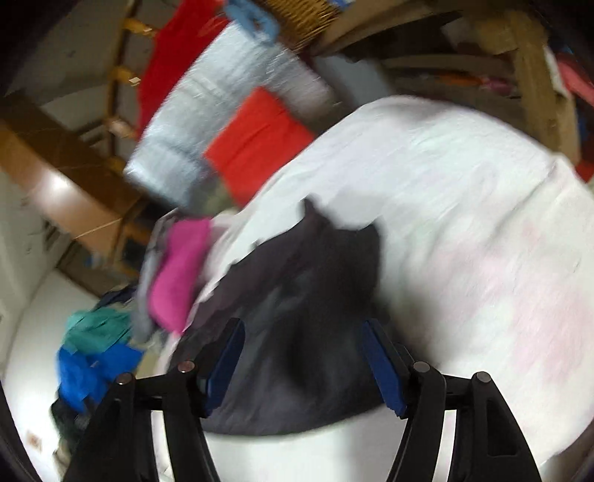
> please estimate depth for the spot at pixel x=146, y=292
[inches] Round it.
26 in
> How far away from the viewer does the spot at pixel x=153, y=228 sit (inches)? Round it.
40 in
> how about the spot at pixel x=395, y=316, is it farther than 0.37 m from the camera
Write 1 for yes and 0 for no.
0
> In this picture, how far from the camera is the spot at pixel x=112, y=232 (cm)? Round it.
90 cm
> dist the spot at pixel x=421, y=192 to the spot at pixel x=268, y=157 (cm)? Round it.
64 cm
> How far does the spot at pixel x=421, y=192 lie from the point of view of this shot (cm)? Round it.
26 cm
